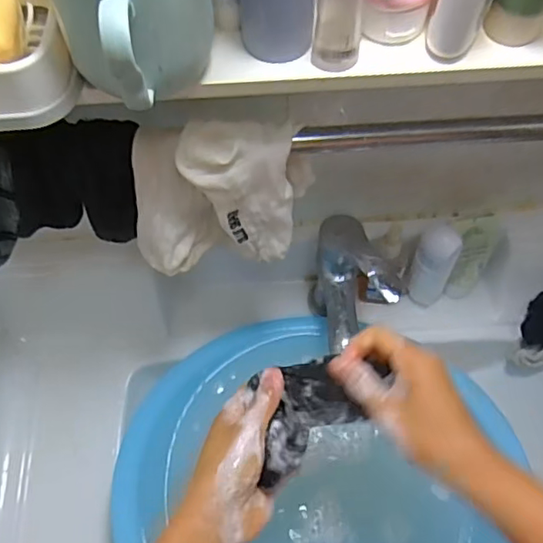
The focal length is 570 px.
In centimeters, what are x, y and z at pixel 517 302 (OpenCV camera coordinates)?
(28.2, 3.5, 66.1)

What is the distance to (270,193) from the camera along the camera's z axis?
424 millimetres

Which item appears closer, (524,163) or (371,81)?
(371,81)

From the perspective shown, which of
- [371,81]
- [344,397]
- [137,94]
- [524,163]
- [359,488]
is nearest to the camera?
[137,94]

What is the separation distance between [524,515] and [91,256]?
49.4 cm

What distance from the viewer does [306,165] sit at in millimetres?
448

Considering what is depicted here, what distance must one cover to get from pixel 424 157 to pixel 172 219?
0.328m

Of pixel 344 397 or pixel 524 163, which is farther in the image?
pixel 524 163

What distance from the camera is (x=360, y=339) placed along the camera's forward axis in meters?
0.409

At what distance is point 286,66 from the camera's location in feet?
1.114

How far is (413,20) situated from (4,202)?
30.2 cm

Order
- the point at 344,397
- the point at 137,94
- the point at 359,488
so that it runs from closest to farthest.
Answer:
the point at 137,94
the point at 344,397
the point at 359,488

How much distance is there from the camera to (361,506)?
0.576m

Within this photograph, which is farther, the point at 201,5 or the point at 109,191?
the point at 109,191

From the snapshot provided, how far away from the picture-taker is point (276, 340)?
0.645 meters

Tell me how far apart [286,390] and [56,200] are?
0.216 m

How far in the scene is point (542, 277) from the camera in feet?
2.163

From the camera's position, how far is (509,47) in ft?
1.130

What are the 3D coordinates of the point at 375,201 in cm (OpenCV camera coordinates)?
(11.8, -8.0, 65.4)

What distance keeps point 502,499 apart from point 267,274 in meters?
0.379

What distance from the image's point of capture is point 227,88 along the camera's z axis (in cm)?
33.9

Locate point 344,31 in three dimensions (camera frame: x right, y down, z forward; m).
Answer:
(0.040, -0.133, 0.318)

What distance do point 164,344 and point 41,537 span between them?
0.231m
